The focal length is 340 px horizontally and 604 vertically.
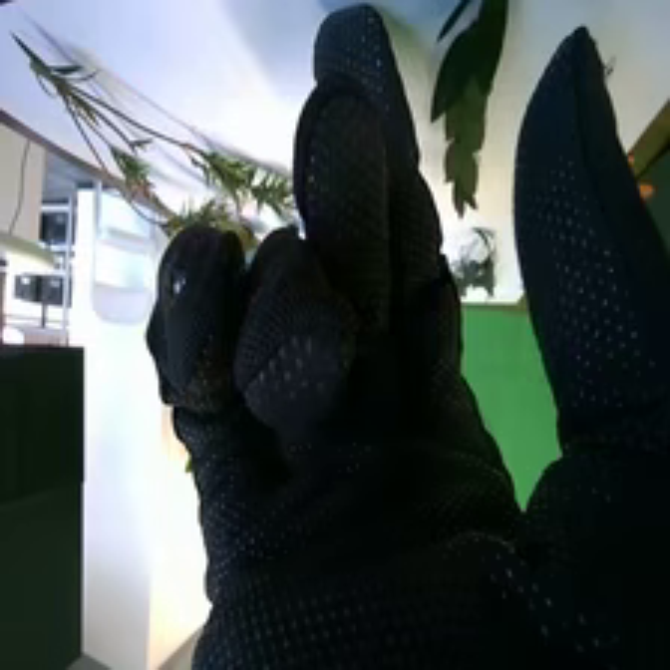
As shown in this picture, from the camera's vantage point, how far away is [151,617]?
9.509 feet

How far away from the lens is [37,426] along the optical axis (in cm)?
61.2

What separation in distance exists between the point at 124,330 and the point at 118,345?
0.313 ft

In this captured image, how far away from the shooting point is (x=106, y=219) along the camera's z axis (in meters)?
2.709

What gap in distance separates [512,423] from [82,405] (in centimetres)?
95.7

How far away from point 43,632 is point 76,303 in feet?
10.551

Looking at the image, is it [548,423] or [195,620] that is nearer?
[548,423]

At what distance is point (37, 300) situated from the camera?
11.602 ft

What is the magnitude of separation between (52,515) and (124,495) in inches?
109.16

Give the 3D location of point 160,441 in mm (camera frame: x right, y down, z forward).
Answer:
(-1563, 538, 2945)

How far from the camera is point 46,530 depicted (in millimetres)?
620

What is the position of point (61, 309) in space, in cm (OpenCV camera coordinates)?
(-286.5, -13.0, 346.1)

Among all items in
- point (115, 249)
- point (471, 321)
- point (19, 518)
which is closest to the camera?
point (19, 518)

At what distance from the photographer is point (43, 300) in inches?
138.73

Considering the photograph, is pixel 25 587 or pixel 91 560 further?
pixel 91 560

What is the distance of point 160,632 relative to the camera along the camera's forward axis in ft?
9.884

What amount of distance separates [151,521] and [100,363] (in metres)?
0.952

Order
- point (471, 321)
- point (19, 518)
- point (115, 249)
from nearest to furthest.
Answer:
point (19, 518)
point (471, 321)
point (115, 249)

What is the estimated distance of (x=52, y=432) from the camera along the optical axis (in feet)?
2.072

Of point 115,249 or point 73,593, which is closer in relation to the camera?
point 73,593

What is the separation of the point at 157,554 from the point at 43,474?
273.0 cm

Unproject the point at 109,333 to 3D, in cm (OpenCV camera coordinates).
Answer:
(-208.8, 0.8, 305.4)

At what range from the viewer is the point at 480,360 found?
0.842 metres
